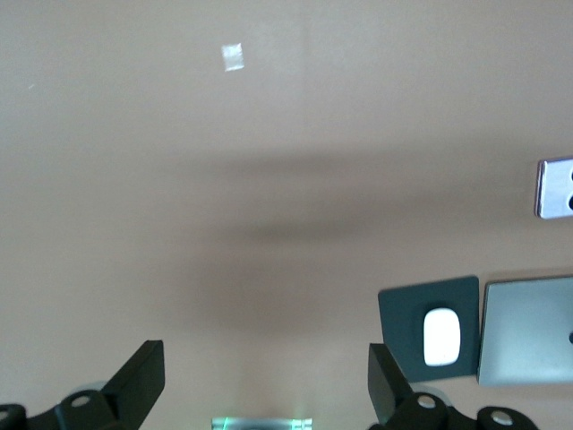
the spot at pixel (336, 125) or the spot at pixel (69, 275) farther away = spot at pixel (69, 275)
camera-to-spot at pixel (463, 307) distance (mm) = 569
viewer distance to the spot at pixel (532, 192) (mm) = 502
camera distance difference the spot at pixel (329, 414) vs the spot at pixel (36, 125) (mm) = 172
the spot at pixel (206, 213) z-depth (mm) = 527
